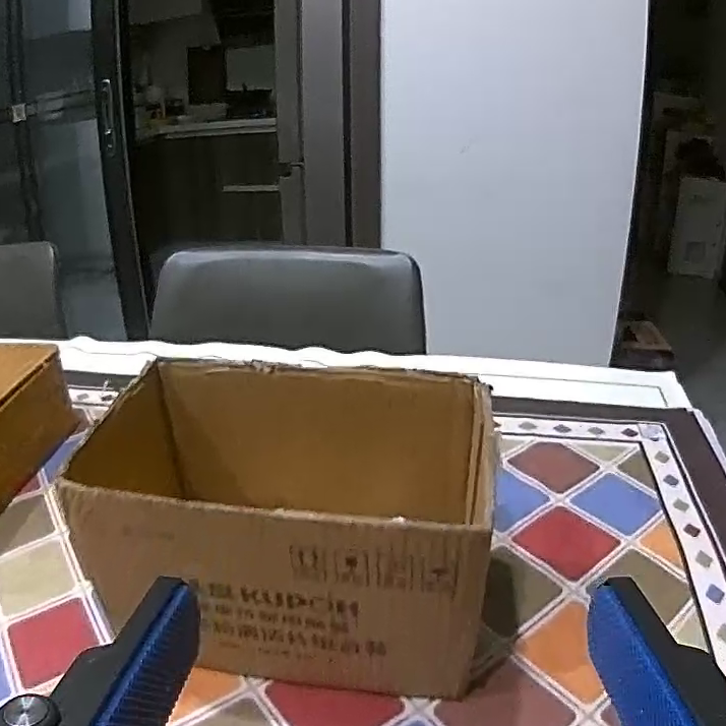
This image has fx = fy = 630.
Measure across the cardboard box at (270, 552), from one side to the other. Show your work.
True span ≈ 20.0 cm
Edges: (260, 675), (286, 367)
Apparent span = √((286 - 260)² + (675 - 367)²) = 309 px
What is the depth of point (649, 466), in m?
0.569
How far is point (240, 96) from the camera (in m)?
3.354
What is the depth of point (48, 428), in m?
0.571
